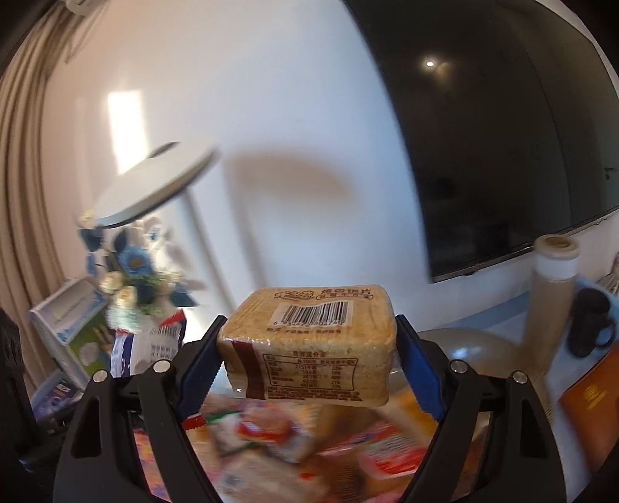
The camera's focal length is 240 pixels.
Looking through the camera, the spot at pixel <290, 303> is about four inches away.
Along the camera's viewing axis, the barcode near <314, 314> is four inches out.
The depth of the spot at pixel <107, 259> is fifteen inches.
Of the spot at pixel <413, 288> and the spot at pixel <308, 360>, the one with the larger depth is the spot at pixel <413, 288>.
